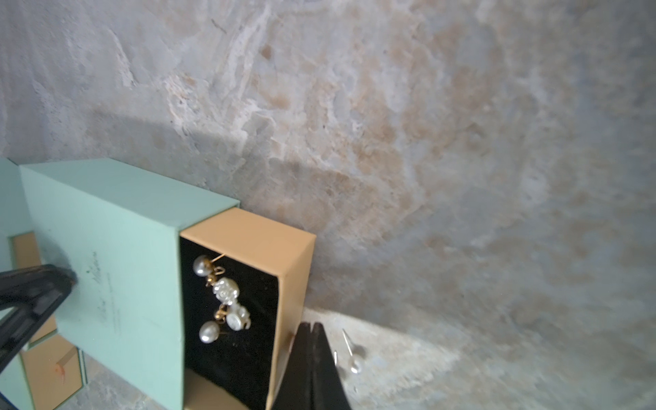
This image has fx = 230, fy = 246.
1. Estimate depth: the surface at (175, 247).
0.083 meters
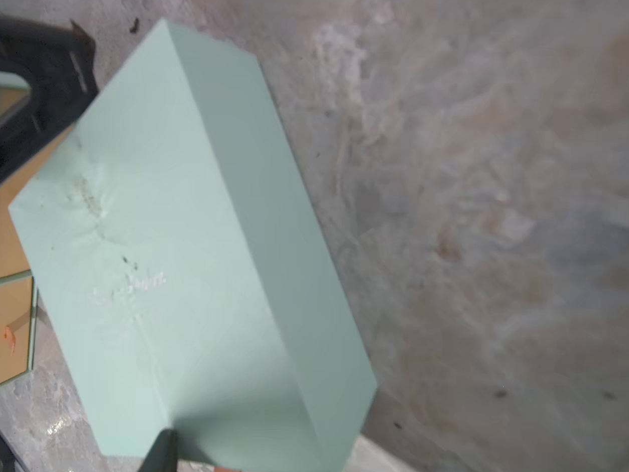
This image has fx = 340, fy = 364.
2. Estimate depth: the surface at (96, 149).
0.076 meters
